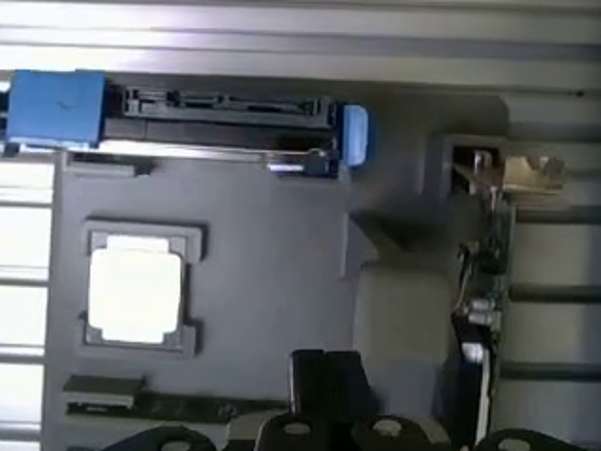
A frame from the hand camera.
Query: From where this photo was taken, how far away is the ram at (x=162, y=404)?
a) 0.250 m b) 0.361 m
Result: b
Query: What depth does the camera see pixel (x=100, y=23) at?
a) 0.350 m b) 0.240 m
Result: a
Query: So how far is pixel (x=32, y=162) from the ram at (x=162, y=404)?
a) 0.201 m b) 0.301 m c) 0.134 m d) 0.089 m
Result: c
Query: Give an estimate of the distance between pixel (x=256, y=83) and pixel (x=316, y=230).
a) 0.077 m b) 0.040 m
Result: a
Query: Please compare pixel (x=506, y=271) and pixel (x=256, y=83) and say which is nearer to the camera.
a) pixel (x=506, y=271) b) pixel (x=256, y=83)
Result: a
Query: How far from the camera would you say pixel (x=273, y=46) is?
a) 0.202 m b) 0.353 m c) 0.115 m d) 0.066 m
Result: b
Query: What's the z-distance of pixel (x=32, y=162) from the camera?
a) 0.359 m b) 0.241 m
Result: a
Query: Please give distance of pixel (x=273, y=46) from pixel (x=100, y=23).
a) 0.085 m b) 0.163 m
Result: a
